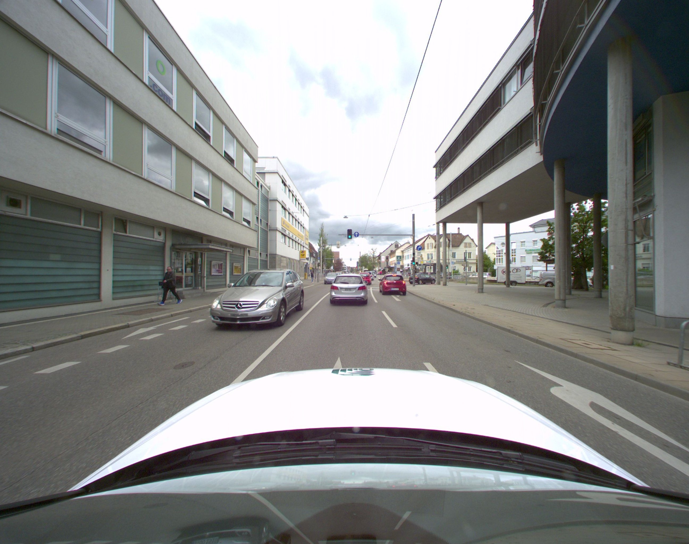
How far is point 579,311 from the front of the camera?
10935 mm

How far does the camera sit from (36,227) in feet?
26.0

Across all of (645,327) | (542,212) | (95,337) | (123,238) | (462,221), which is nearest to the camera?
(95,337)

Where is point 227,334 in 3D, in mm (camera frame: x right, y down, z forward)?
(-3058, 1577, 6482)

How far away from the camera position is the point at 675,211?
7.83 m

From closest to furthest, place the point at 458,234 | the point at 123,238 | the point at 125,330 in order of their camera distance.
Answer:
the point at 125,330, the point at 123,238, the point at 458,234

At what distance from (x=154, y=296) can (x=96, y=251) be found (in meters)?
3.39

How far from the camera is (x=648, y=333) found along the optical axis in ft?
23.0

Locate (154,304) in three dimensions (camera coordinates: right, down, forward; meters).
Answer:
(-8.72, 1.49, 11.52)

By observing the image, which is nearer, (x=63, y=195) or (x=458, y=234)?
(x=63, y=195)

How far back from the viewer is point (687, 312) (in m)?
7.70

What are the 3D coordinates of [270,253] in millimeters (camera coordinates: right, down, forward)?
(-9368, -1951, 30668)

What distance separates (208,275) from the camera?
1768cm

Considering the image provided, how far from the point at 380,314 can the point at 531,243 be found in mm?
59104

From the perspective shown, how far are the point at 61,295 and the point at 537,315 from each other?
17.2 m

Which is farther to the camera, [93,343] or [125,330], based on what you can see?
[125,330]

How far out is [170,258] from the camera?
1368 cm

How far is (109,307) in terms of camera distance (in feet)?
33.5

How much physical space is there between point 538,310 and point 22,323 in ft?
59.6

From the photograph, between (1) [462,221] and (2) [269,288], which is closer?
(2) [269,288]

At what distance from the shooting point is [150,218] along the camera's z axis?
11.2 metres

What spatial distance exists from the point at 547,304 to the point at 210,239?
67.8 ft

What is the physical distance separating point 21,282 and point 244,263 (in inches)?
628
